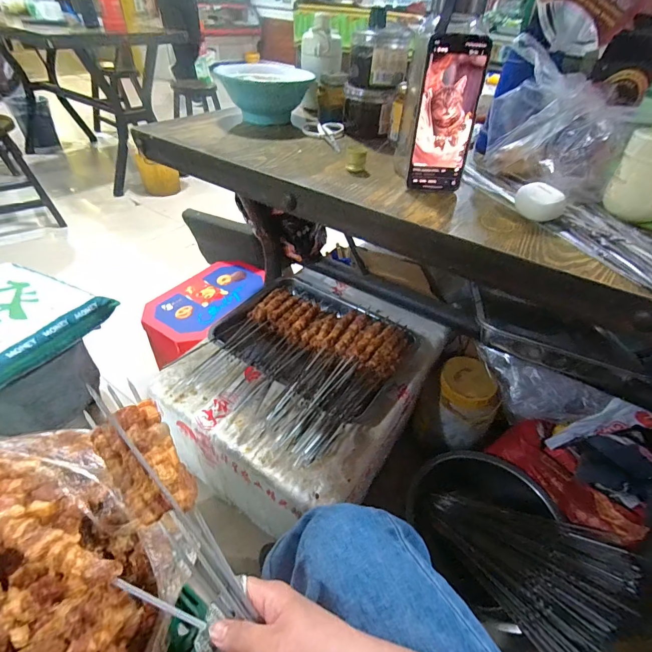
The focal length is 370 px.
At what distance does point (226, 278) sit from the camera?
107.0cm

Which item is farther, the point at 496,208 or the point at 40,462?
the point at 496,208

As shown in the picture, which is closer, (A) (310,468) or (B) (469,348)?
(A) (310,468)

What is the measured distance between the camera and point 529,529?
754mm

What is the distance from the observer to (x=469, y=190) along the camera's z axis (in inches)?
19.92

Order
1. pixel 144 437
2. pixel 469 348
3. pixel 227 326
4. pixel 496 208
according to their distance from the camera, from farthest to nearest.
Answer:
pixel 469 348 → pixel 227 326 → pixel 496 208 → pixel 144 437

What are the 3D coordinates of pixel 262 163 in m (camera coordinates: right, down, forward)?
(-0.092, -0.235, 0.533)

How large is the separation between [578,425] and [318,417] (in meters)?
0.601

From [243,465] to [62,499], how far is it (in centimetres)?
28.4

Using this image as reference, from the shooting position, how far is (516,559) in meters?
0.709

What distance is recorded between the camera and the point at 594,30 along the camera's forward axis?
1.677ft

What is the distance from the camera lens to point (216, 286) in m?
1.045

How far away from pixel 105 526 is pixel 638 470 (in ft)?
2.995

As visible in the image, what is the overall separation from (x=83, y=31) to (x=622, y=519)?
233.0cm

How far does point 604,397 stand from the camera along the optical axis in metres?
0.743

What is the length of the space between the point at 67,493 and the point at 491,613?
2.415 ft

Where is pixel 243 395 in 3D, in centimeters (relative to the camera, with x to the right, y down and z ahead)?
(-15.5, 13.0, 69.1)

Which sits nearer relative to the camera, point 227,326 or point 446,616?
point 446,616

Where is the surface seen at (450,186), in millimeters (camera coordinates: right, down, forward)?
(167, -187, 493)

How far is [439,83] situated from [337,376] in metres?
0.463

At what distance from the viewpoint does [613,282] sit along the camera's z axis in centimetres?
35.9

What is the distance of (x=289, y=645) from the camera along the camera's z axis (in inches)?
11.03

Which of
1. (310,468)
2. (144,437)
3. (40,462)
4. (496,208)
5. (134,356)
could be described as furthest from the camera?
(134,356)
